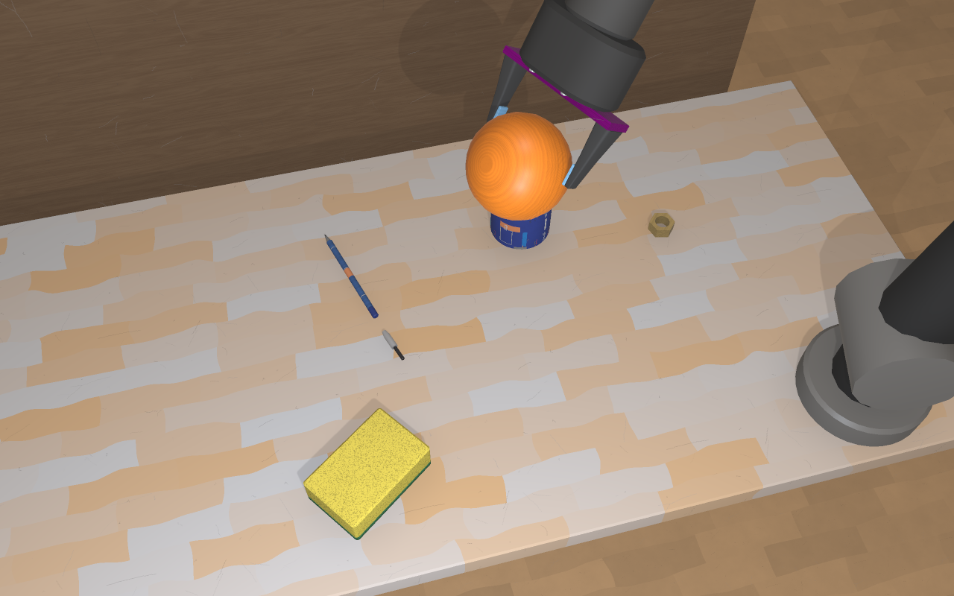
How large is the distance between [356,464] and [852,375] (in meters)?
0.469

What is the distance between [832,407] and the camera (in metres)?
0.912

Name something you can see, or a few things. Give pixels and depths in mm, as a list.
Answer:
- pen [352,278]: 1029 mm
- plug [392,343]: 982 mm

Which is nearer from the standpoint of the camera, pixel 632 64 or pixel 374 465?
pixel 632 64

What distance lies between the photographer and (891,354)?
32.02 inches

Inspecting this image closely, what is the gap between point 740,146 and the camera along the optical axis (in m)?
1.156

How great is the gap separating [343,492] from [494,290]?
29.3 cm

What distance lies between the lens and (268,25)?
1.122 meters

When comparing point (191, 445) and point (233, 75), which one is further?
point (233, 75)

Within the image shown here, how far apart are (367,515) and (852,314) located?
1.604ft

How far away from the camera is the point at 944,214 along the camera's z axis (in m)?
1.941

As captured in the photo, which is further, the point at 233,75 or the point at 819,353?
the point at 233,75

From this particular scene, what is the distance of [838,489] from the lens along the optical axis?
62.81 inches

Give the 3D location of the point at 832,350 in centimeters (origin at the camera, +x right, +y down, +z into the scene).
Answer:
(36.5, 5.4, 94.9)

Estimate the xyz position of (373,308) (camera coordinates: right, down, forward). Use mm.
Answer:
(-114, 11, 1008)

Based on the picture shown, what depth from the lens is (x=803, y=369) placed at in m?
0.942

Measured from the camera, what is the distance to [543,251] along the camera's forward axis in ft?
3.482

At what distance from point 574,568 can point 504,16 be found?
87.8 cm
